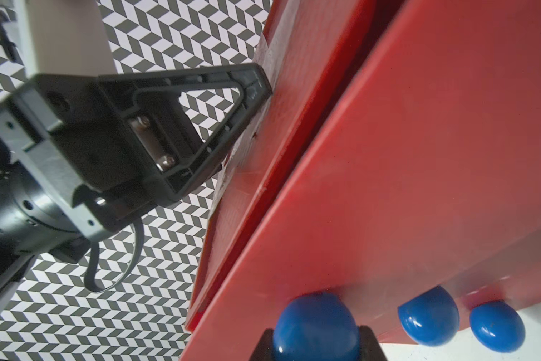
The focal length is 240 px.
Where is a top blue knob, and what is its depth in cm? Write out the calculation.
Pixel: (315, 346)
Edges: (273, 347), (359, 344)
Size in the image = √((359 - 273)² + (347 - 344)²) = 86 px
True size ≈ 2.8 cm
Depth = focal length · true size / size in the image = 240 · 2.8 / 86 = 7.8 cm
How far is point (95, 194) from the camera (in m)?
0.12
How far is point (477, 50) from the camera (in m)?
0.04
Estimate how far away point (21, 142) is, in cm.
10.5
